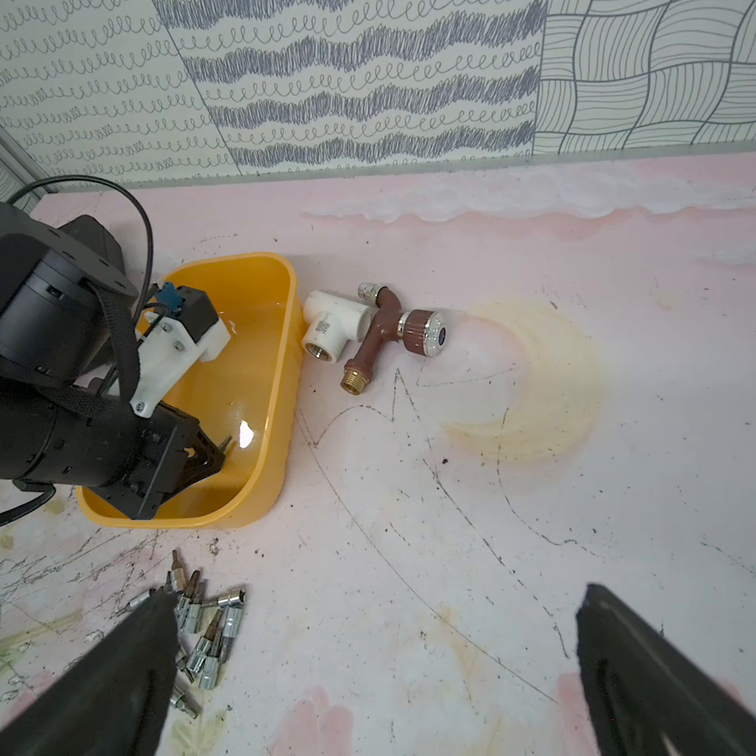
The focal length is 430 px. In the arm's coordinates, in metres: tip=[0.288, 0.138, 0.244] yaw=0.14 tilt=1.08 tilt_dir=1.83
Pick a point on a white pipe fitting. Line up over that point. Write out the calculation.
White pipe fitting: pixel (332, 323)
Where the gripper would land: (445, 657)
Error right in the image ≈ -0.081 m
Error up in the image ≈ 0.243 m
Image right, in the arm's axes = (cos(yaw), sin(yaw)) = (cos(0.14), sin(0.14)) = (0.990, 0.140)
Image up, in the arm's axes = (-sin(yaw), cos(yaw)) = (-0.140, 0.990)
Move = error right * image right + error up * image up = -0.081 * (0.990, 0.140) + 0.243 * (-0.140, 0.990) = (-0.114, 0.229) m
Goal = tip + move = (0.288, 0.138) + (-0.114, 0.229) = (0.174, 0.367) m
Length of the move = sqrt((-0.114)^2 + 0.229^2) = 0.256 m
Lined up before moving (within 0.02 m)? 0.256 >= 0.02, so no
